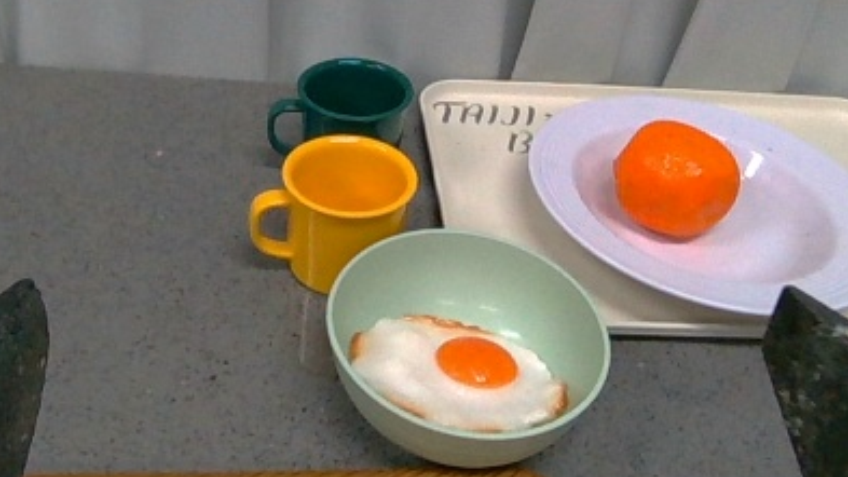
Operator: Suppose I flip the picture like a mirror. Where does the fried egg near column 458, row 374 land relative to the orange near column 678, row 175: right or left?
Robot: right
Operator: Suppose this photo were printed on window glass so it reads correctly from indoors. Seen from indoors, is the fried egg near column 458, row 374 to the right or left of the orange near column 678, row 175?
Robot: left
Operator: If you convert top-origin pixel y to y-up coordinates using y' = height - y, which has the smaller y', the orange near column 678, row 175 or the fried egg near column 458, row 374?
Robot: the fried egg
